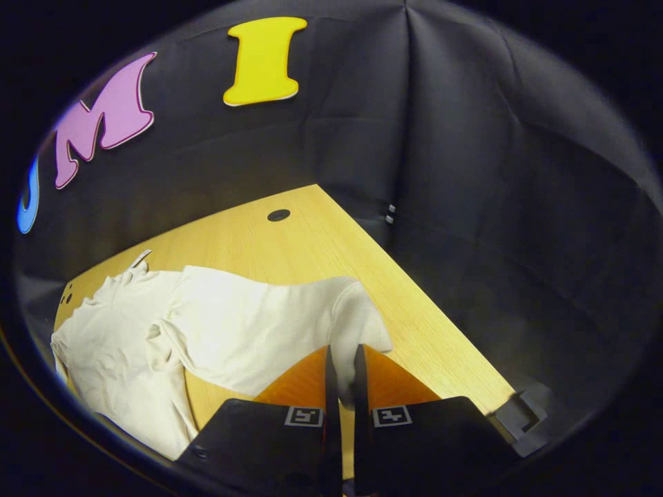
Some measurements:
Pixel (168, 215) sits 48.9 cm from the camera.
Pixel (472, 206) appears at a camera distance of 42.8 cm.
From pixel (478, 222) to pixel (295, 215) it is 42.6 cm.
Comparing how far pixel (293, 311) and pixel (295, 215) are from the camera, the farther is pixel (295, 215).
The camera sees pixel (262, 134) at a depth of 44.7 cm.
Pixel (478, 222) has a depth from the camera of 42.9 cm.
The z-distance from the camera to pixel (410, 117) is 46.8 cm.
